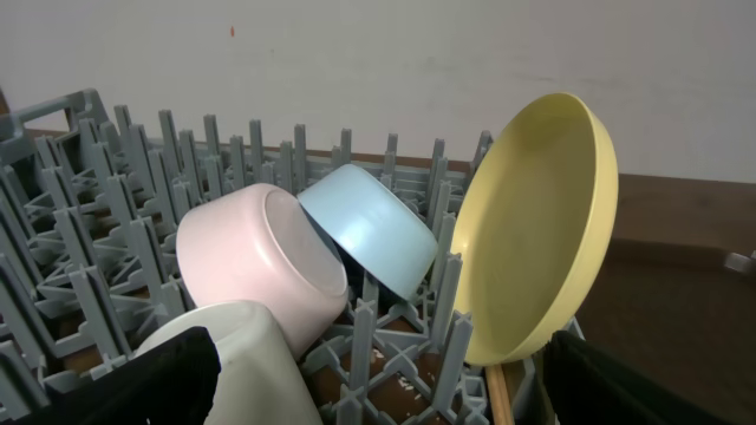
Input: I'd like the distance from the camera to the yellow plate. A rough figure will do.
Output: 271 millimetres.
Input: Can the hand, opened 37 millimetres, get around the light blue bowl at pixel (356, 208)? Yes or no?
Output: No.
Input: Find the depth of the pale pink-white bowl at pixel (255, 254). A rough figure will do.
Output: 202 millimetres.
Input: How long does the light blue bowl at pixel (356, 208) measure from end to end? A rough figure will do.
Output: 98 millimetres.
